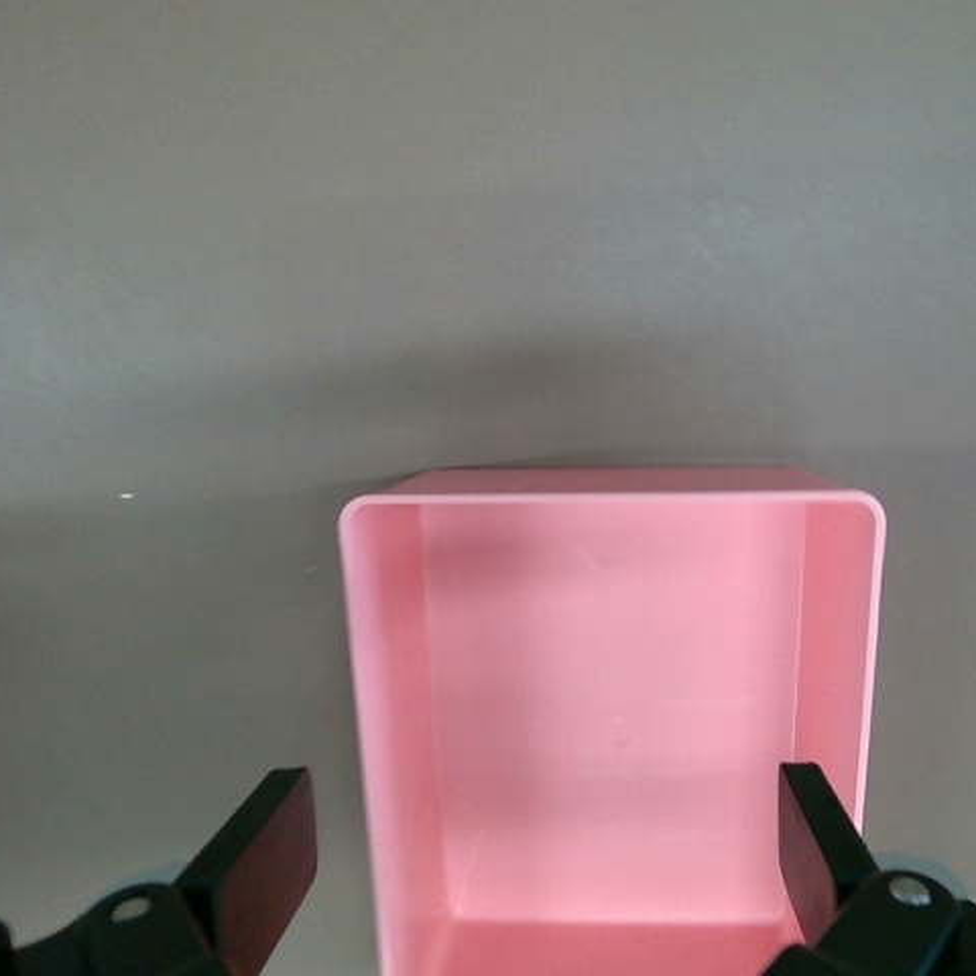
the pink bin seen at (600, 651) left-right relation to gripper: right
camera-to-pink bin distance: 0.466 meters
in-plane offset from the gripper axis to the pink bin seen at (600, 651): right by 0.015 meters, down by 0.070 meters
